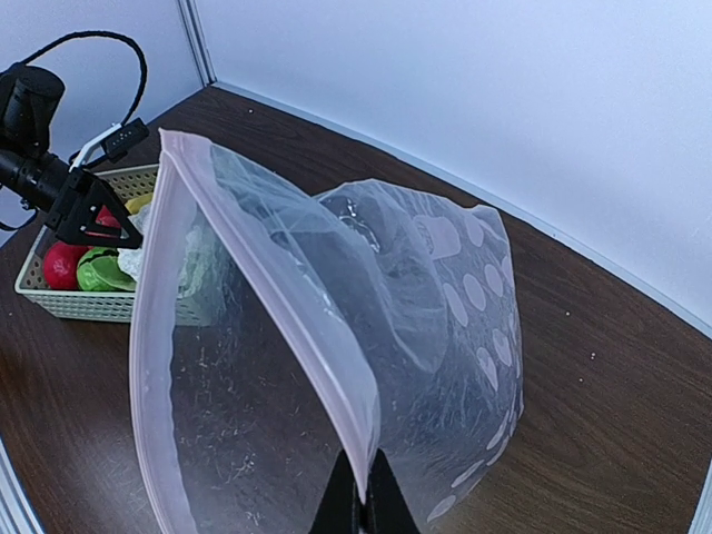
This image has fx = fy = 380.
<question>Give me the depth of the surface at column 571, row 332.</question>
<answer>15.1 inches</answer>
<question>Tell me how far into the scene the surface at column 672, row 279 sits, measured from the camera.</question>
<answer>15.3 inches</answer>
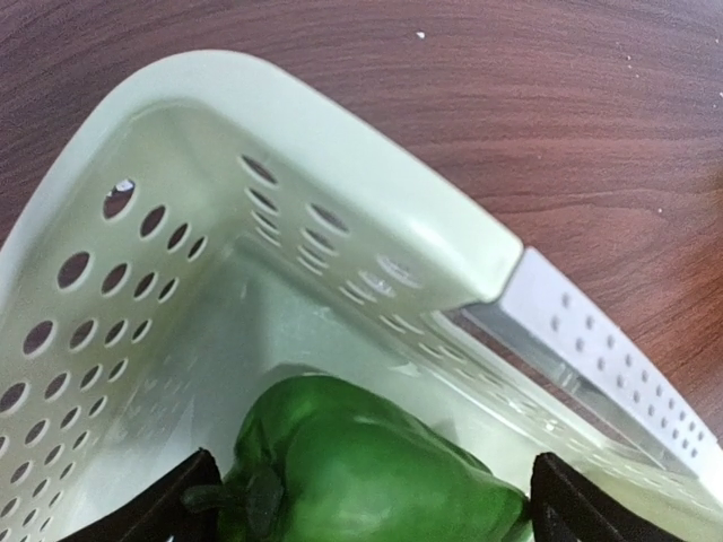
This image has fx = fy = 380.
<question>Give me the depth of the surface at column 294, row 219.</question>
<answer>2.9 inches</answer>
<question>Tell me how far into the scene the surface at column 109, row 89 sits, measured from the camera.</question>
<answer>4.6 inches</answer>
